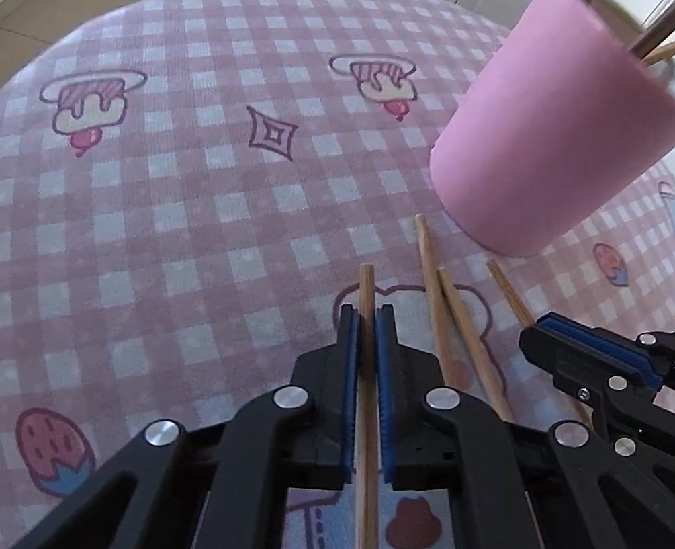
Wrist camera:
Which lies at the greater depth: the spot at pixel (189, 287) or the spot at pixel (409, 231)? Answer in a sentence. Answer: It's the spot at pixel (409, 231).
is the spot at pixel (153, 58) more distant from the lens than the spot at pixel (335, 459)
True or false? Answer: True.
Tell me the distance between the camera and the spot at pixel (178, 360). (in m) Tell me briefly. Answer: Maybe 0.125 metres.
